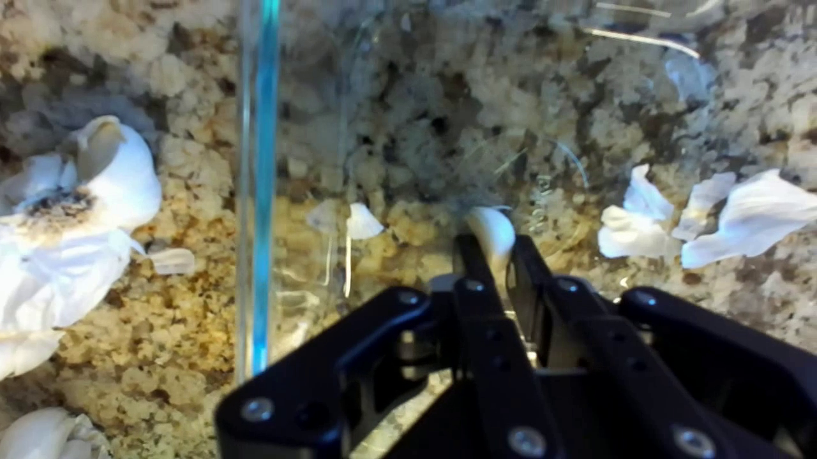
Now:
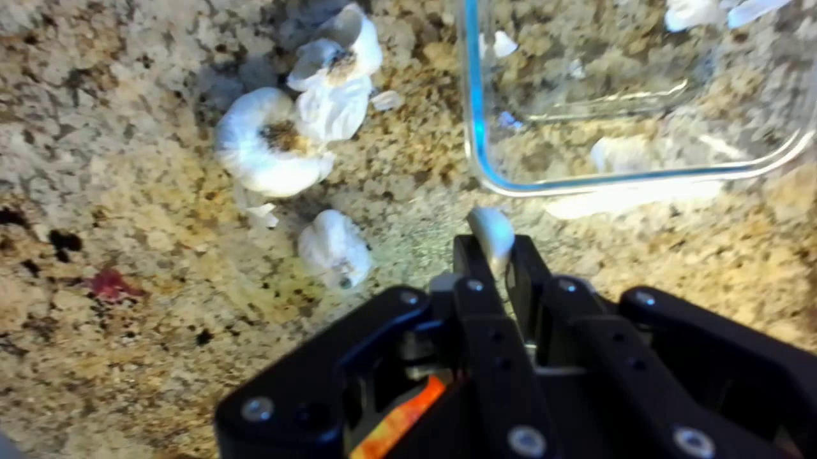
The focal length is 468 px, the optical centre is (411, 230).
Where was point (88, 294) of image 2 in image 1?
out of view
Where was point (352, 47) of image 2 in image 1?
[87, 186]
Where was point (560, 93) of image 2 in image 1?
hidden
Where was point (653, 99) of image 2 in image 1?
hidden
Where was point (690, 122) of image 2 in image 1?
hidden
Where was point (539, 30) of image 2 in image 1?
[420, 213]
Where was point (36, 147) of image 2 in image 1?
out of view
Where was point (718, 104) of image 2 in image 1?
hidden
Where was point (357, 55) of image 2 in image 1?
[96, 199]
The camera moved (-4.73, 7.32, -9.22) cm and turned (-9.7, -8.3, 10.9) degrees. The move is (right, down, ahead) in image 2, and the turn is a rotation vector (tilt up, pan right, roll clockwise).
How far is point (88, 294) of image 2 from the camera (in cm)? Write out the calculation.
Same point in image 1: out of view, so can't triangulate
Estimated depth ≈ 35.5 cm
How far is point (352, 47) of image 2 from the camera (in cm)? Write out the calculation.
Same point in image 1: (87, 186)
Lens distortion: small
Corrected for the turn = (87, 186) rotated by (9.7, 8.3, -10.9) degrees = (164, 164)
Shift in x = 164 − 352 = -188 px
Pixels from centre = 164 − 411 = -247 px
Depth = (focal length × move right − pixels from centre × move ahead) / shift = (468 × (-4.73) − (-247) × (-9.22)) / (-188) = (-2213.64 − 2277.34) / (-188) = -4490.98 / (-188) = 23.9 cm
